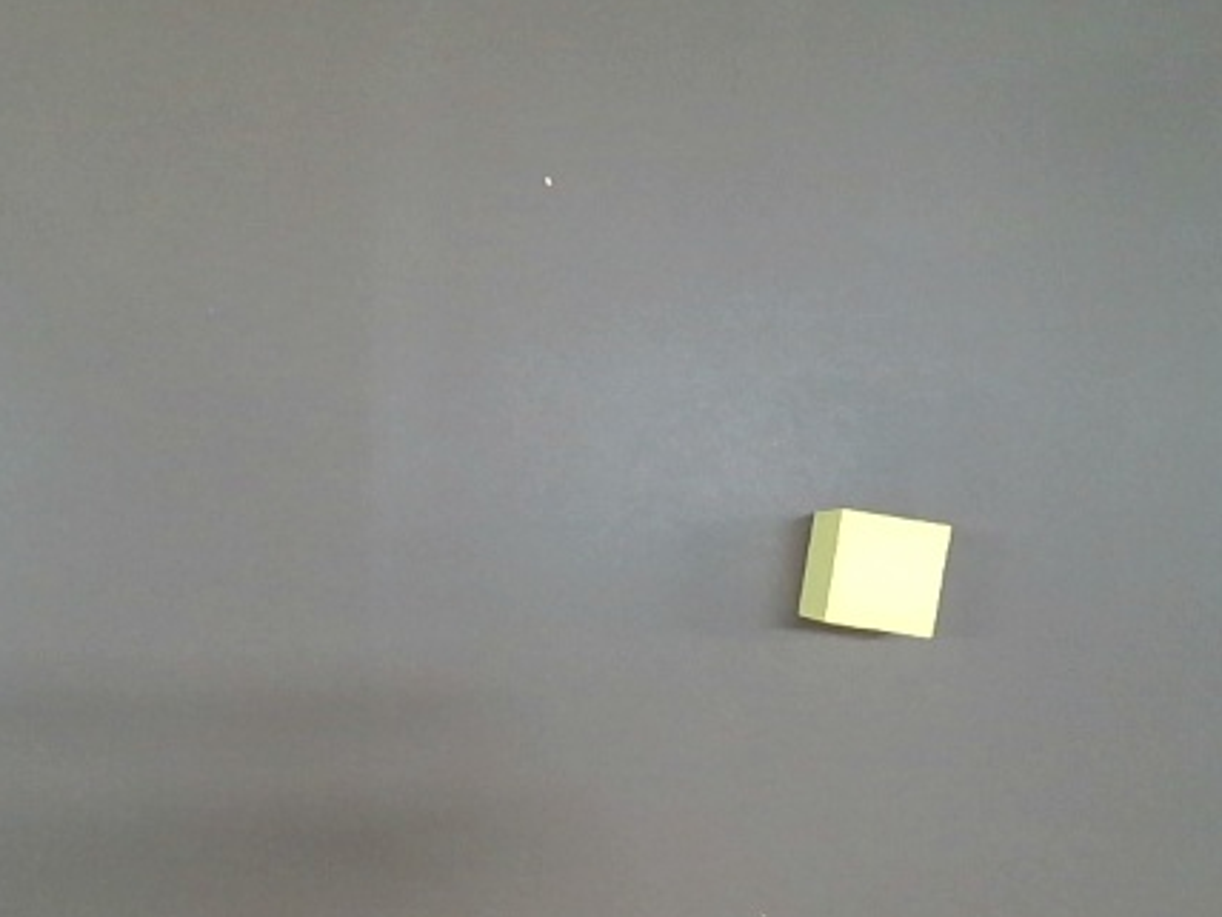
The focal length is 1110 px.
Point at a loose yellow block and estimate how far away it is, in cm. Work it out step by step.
Location: (877, 575)
Opposite edges: (803, 562), (941, 583)
Size in pixels = sqrt((941 - 803)^2 + (583 - 562)^2) = 140 px
Actual size: about 7.8 cm
Depth = focal length * actual size / size in pixels = 1110 * 7.8 / 140 = 61.8 cm
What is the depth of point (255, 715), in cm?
65.2
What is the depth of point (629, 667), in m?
0.653
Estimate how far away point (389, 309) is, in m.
0.634
